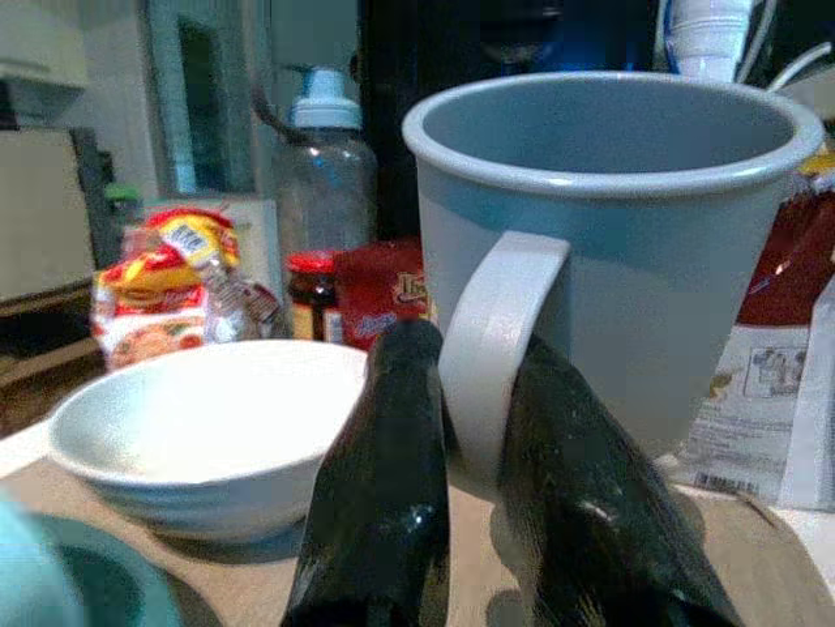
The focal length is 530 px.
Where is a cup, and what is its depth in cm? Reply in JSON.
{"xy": [598, 205], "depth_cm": 8.8}
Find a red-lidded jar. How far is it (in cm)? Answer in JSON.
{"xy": [317, 320], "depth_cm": 39.8}
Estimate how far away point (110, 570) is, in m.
0.182
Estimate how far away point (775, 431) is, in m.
0.252
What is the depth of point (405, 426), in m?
0.064
